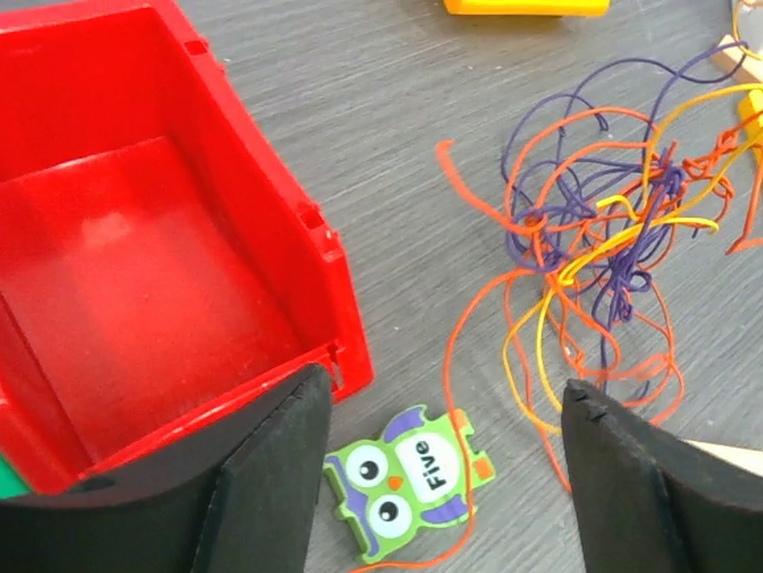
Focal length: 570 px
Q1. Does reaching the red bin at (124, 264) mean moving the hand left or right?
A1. left

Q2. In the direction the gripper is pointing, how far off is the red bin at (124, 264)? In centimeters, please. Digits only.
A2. 10.5

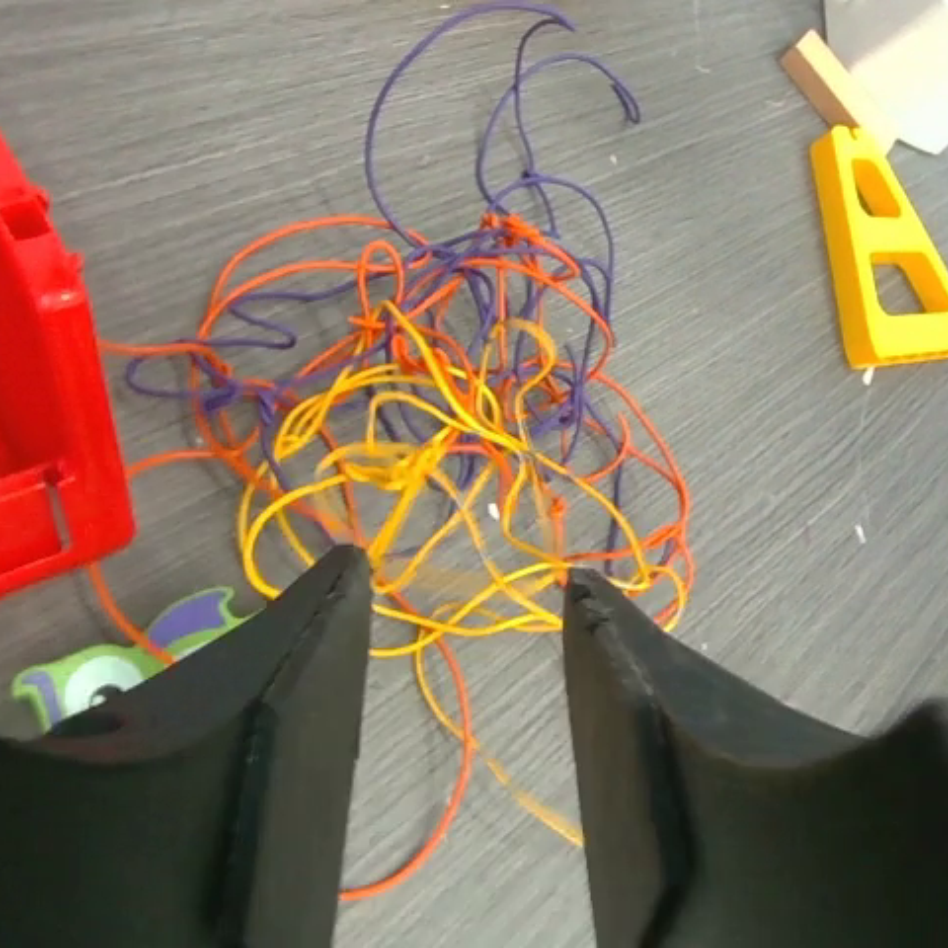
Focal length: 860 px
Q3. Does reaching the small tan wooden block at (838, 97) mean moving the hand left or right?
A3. right

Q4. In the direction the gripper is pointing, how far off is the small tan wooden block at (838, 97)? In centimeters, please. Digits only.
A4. 35.4

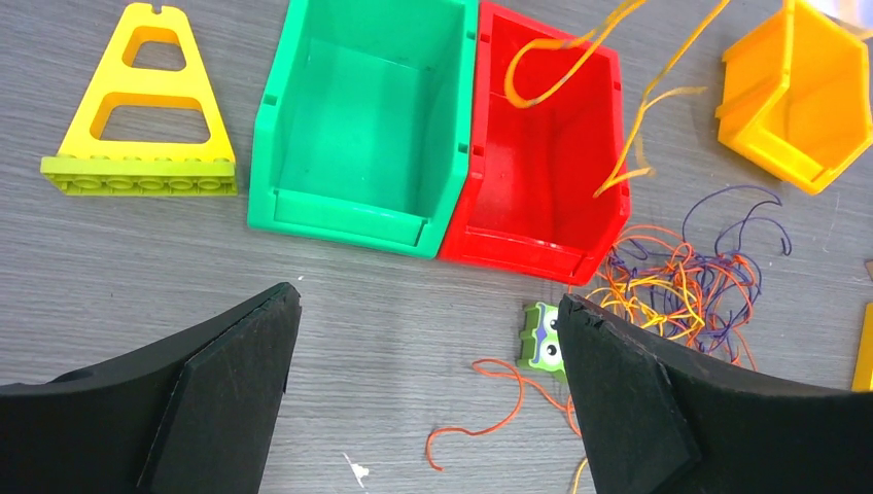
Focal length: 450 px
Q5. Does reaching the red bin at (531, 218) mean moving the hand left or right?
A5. right

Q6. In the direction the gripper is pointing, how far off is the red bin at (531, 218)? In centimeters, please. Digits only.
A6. 17.4

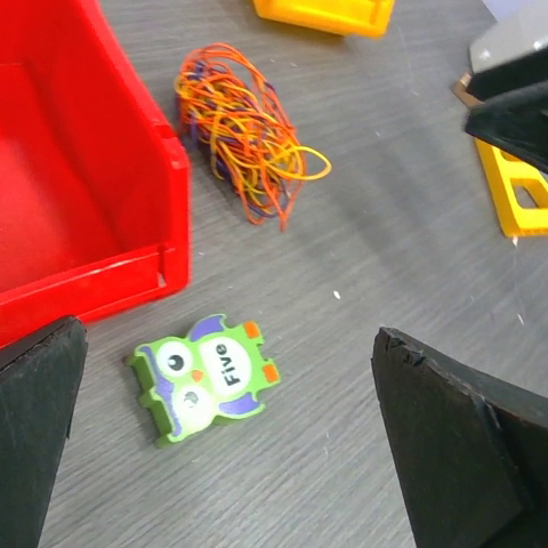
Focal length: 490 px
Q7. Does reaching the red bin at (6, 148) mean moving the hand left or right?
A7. left

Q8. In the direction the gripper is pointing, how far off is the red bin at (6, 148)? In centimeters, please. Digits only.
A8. 13.9

